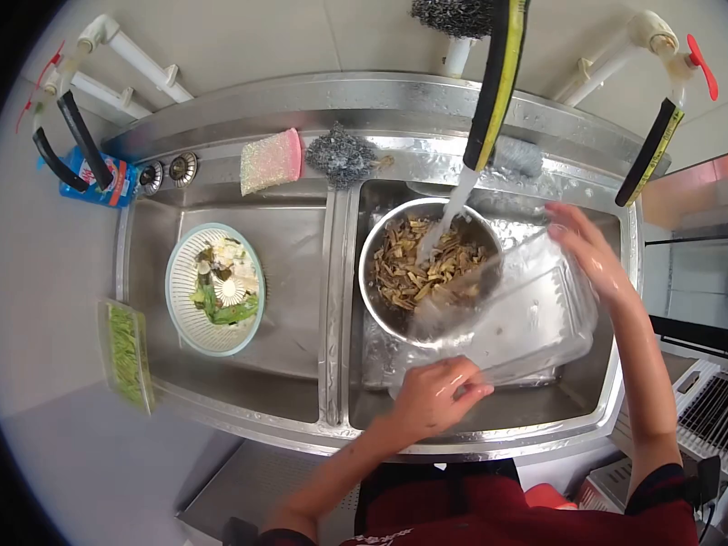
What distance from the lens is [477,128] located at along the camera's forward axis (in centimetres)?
16.9

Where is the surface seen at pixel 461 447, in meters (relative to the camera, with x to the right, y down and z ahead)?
(0.158, 0.304, 0.392)

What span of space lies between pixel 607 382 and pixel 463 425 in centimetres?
31.5

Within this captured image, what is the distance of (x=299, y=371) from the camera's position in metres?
0.642

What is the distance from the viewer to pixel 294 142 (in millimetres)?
407

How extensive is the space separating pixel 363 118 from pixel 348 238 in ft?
0.603

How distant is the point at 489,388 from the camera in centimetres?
25.4

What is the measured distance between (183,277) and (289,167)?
1.434 feet

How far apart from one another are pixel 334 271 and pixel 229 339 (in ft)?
1.198

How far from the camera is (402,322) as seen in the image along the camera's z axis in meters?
0.579

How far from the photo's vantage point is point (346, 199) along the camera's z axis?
0.412 m

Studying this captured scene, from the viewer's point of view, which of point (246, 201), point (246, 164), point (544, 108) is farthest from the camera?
point (246, 201)

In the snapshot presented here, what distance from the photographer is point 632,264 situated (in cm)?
35.2

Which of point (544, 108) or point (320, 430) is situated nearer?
point (544, 108)

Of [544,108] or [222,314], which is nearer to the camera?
[544,108]

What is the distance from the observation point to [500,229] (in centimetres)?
57.2

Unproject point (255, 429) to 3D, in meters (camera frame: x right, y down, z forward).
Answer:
(-0.213, 0.290, 0.439)

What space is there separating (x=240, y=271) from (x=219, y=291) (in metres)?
0.090

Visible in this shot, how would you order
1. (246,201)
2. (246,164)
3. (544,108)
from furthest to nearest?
(246,201) → (246,164) → (544,108)

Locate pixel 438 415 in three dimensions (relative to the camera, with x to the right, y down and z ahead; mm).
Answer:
(69, 139, 239)

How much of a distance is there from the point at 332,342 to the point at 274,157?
30.6 cm

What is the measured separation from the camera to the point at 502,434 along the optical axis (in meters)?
0.389
